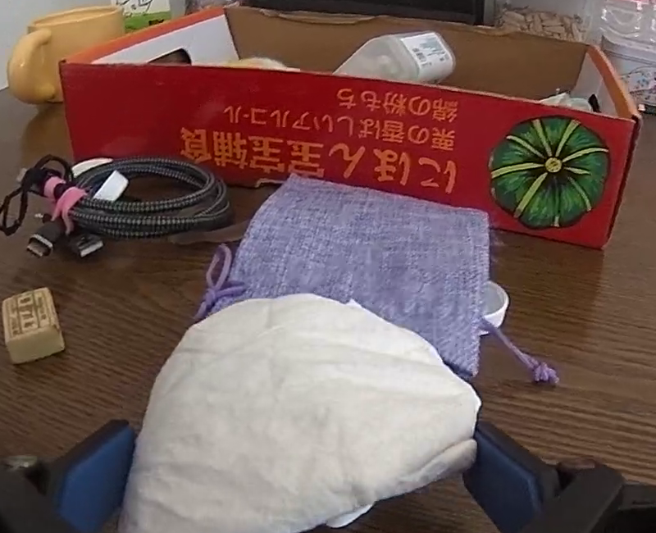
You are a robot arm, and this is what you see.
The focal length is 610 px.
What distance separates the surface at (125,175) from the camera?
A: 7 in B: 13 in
B
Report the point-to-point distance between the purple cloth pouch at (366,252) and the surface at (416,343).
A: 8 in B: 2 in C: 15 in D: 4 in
D
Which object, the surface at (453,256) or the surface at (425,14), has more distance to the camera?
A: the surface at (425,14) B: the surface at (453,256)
A
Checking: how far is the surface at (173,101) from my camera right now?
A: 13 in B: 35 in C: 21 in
A
